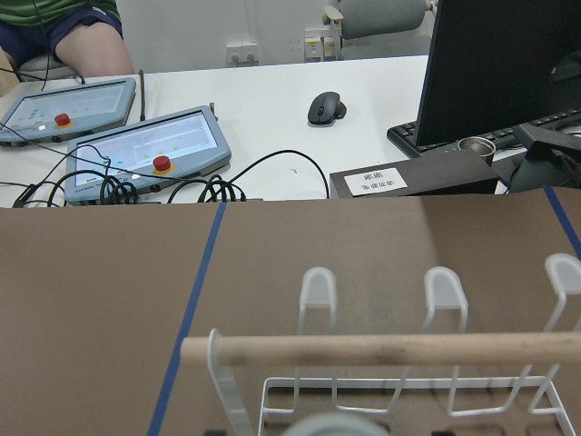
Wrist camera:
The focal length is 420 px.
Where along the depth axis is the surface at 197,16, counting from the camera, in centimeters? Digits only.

223.2

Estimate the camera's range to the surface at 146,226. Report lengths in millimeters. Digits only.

527

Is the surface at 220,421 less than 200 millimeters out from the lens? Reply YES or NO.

NO

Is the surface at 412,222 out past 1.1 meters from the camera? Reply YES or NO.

NO

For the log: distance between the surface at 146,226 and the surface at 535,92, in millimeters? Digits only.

522

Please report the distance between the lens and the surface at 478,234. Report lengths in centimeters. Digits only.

46.6

